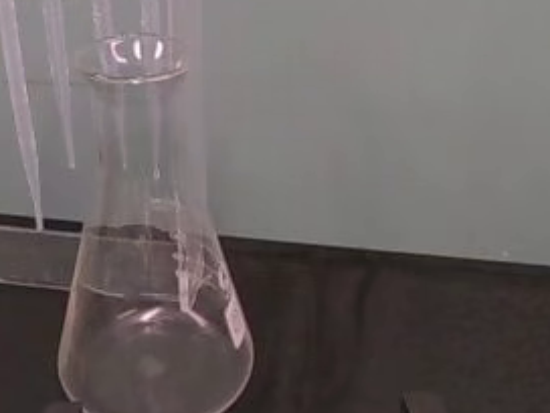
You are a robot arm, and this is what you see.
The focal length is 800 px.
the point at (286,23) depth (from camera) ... 647 millimeters
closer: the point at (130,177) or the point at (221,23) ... the point at (130,177)
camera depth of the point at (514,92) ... 650 millimeters
